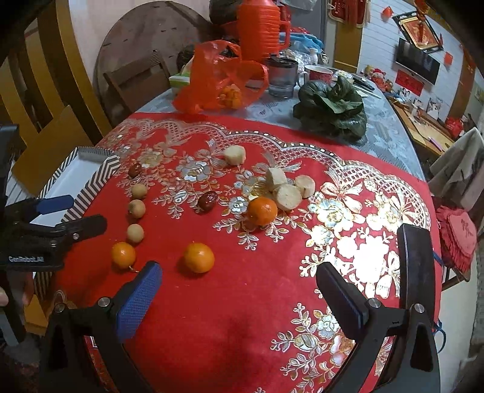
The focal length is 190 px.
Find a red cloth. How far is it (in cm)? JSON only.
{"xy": [234, 328], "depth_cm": 16.0}
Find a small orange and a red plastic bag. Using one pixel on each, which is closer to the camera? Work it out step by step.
Small orange: pixel (199, 257), depth ≈ 17.8 cm
Red plastic bag: pixel (214, 71), depth ≈ 27.9 cm
Compare the depths: 17.8 < 27.9
Closer: small orange
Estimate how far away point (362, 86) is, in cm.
54.4
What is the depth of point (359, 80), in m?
0.544
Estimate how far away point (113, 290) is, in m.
0.184
